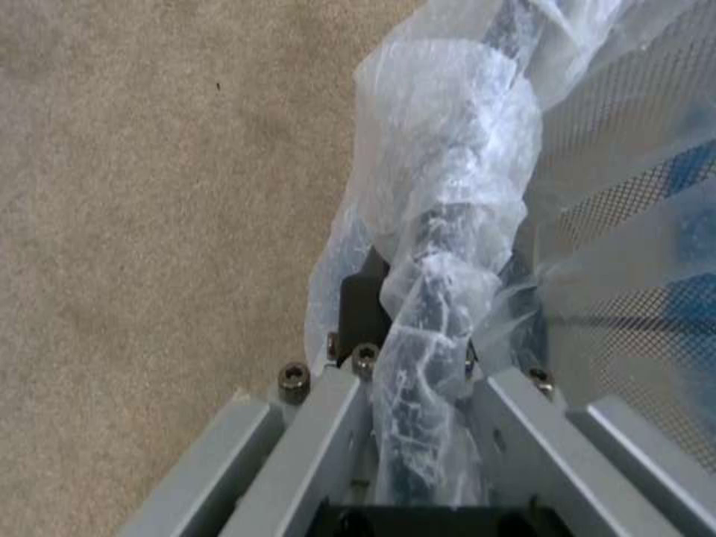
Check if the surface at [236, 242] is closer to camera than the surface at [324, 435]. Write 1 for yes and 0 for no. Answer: 0
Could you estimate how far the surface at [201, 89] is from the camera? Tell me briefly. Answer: It's about 33.4 centimetres away.
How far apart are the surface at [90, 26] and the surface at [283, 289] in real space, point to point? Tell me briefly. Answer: About 25.2 centimetres.
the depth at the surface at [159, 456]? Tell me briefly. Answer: I'd say 31.9 centimetres.
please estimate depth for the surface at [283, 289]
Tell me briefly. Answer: Somewhere near 33.6 centimetres.
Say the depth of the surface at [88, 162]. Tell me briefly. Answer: Depth: 32.2 centimetres.
